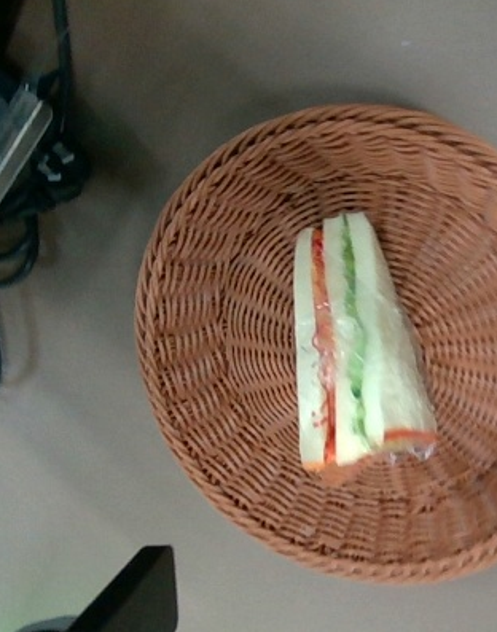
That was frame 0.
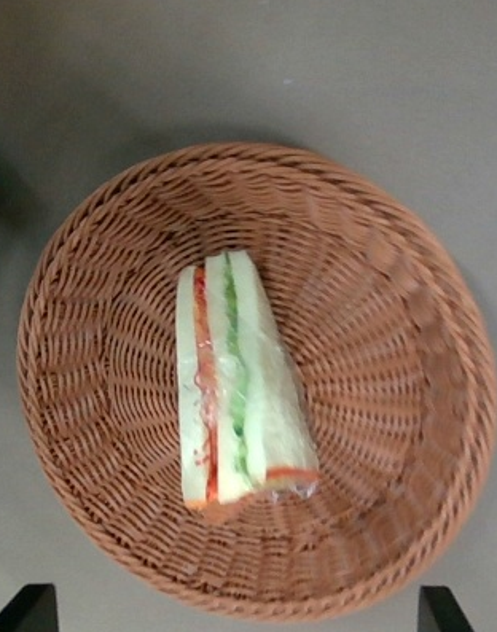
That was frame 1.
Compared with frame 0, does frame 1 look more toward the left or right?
Right.

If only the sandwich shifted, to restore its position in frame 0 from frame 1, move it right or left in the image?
Right.

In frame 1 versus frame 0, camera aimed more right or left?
Right.

